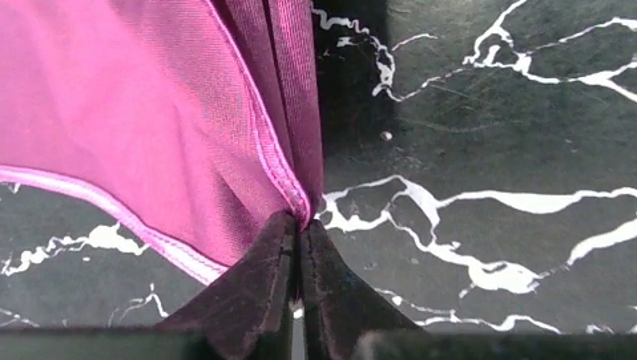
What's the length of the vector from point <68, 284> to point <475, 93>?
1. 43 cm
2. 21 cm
2
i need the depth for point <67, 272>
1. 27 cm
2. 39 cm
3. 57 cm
1
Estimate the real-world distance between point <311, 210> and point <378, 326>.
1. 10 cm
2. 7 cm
2
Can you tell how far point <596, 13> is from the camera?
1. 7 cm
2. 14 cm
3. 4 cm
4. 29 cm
2
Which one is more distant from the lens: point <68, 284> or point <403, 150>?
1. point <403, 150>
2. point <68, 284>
2
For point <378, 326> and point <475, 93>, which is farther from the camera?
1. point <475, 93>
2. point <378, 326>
1
